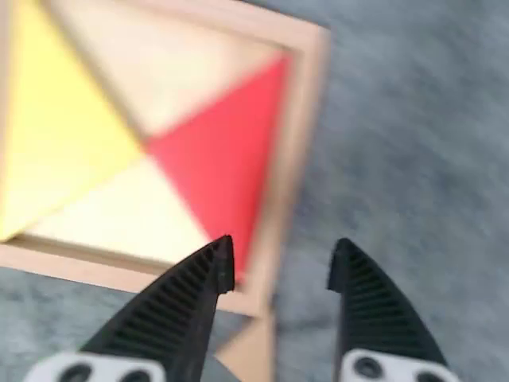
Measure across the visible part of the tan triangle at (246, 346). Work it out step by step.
Actual span ≈ 2.2 cm
Edge pixels: (223, 346), (273, 346)
Span in the image = 273 − 223 = 50 px
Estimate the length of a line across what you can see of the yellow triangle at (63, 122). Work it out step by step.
Actual span ≈ 4.5 cm
Edge pixels: (6, 119), (125, 127)
Span in the image = √((125 − 6)² + (127 − 119)²) = 119 px
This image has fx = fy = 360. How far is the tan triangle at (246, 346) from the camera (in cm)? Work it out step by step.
Distance = focal length × actual span ÷ span in the image = 360 × 2.2 ÷ 50 = 15.8 cm
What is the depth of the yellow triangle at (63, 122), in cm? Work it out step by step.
Distance = focal length × actual span ÷ span in the image = 360 × 4.5 ÷ 119 = 13.6 cm
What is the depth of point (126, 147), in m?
0.145
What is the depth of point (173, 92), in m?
0.145
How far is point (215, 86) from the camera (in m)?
0.147
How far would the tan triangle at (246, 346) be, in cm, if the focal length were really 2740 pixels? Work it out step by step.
Distance = focal length × actual span ÷ span in the image = 2740 × 2.2 ÷ 50 = 120.6 cm
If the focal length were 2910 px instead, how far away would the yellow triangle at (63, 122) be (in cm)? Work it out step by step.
Distance = focal length × actual span ÷ span in the image = 2910 × 4.5 ÷ 119 = 110.0 cm
